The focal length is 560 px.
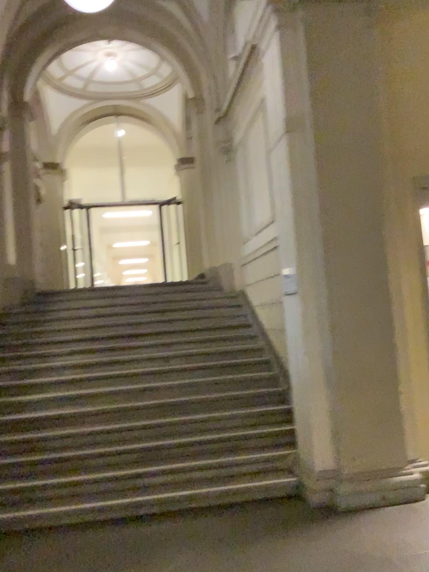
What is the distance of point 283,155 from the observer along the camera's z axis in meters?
4.71

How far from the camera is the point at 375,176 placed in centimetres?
466

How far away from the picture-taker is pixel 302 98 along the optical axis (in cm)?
469

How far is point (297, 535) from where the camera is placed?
3886 mm

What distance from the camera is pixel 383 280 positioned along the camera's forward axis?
4598mm

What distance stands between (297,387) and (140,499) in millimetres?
1605

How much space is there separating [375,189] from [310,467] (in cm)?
239

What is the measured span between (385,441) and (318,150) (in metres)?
2.46

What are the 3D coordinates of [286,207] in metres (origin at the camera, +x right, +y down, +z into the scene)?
(0.61, -0.67, 4.69)

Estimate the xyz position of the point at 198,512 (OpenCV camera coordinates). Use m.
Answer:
(-0.13, 1.83, 4.51)

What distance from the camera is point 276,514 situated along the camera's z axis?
4323 mm

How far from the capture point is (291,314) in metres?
4.77

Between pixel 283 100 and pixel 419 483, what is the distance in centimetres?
338

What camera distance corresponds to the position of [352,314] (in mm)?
4523

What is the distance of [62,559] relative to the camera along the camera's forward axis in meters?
3.81

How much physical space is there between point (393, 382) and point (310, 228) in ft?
4.73

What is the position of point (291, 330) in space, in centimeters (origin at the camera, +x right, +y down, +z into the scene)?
(67, 38, 479)

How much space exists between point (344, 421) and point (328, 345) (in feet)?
2.03
